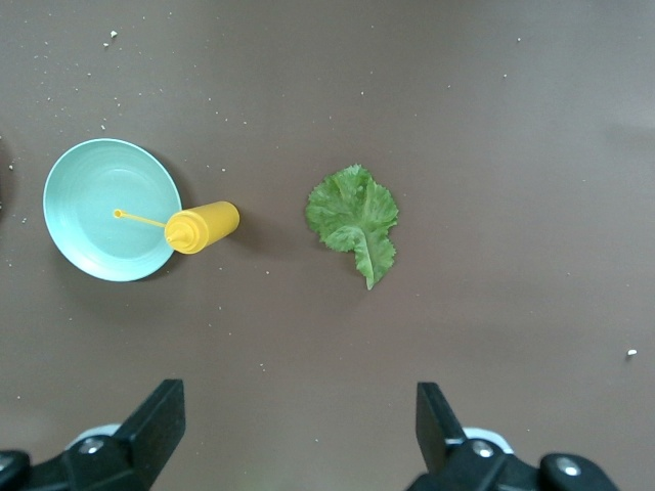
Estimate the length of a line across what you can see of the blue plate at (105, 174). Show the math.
True span ~ 19.5 cm
Edge pixels: (98, 276), (123, 141)
Span in the image = sqrt((123 - 98)**2 + (276 - 141)**2) = 137 px
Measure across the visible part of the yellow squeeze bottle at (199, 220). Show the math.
True span ~ 4.4 cm
Edge pixels: (193, 208), (211, 243)
Span in the image = sqrt((211 - 193)**2 + (243 - 208)**2) = 39 px
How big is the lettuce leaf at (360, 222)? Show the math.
True span ~ 14.3 cm
Edge pixels: (321, 183), (394, 255)
Span in the image = sqrt((394 - 321)**2 + (255 - 183)**2) = 103 px
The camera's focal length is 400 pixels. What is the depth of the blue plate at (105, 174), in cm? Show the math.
Distance from the camera = focal length * true span / span in the image = 400 * 19.5 / 137 = 56.9 cm
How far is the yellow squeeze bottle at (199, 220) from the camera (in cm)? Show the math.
Distance from the camera = focal length * true span / span in the image = 400 * 4.4 / 39 = 45.1 cm
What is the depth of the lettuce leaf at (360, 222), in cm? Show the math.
Distance from the camera = focal length * true span / span in the image = 400 * 14.3 / 103 = 55.5 cm
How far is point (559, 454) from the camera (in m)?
0.10
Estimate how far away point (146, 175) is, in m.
0.55
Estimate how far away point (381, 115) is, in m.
0.53
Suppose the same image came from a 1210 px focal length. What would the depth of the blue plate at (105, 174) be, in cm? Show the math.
Distance from the camera = focal length * true span / span in the image = 1210 * 19.5 / 137 = 172.2 cm
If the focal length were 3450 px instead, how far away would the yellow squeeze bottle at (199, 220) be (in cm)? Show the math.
Distance from the camera = focal length * true span / span in the image = 3450 * 4.4 / 39 = 389.2 cm
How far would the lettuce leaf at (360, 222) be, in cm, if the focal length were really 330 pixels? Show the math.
Distance from the camera = focal length * true span / span in the image = 330 * 14.3 / 103 = 45.8 cm
